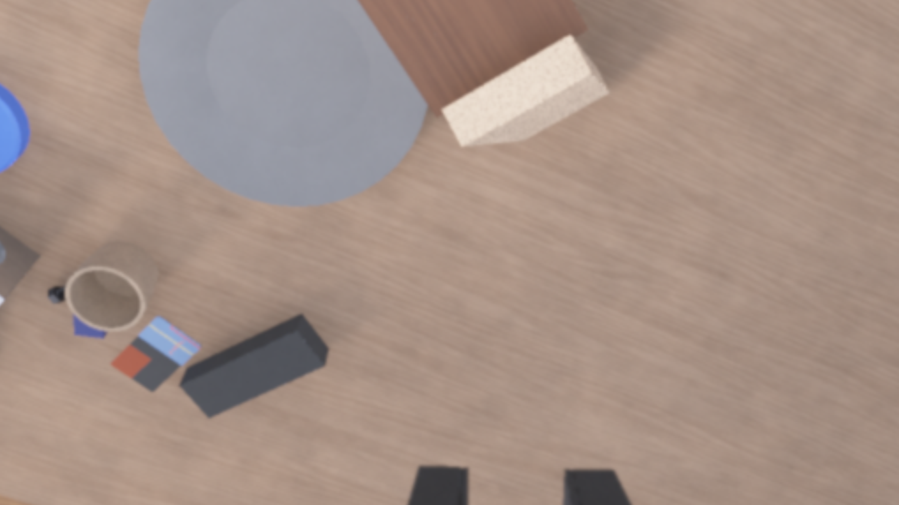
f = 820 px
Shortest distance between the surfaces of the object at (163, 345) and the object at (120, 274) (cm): 2.9 centimetres
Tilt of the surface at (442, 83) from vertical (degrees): 90 degrees
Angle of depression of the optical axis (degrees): 59 degrees
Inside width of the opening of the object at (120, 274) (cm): 6.4 centimetres
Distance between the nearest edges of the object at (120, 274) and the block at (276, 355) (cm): 9.0 centimetres
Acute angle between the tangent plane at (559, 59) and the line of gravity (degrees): 64 degrees
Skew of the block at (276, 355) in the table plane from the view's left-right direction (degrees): 29 degrees
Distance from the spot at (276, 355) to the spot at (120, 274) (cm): 16.6 centimetres
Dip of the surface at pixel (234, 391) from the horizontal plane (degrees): 0 degrees
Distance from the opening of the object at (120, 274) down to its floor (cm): 4.7 centimetres
